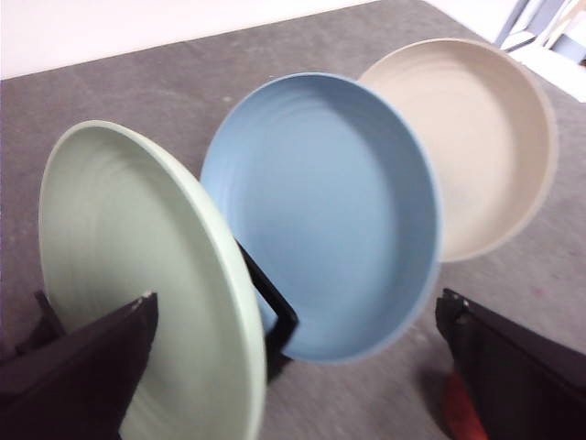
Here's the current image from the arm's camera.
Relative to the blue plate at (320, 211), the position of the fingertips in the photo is lower.
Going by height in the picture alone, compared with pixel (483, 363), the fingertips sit higher.
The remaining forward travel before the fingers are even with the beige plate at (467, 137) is 10.9 inches.
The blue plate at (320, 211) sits 7.3 inches from the gripper's fingertips.
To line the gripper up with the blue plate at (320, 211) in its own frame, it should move 0.6 inches right and 1.2 inches down.
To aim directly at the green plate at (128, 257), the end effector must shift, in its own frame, down.
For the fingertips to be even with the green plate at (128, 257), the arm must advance 4.5 inches.
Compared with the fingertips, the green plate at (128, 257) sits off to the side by 4.1 inches left.
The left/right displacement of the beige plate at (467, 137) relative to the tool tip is 6.2 inches right.
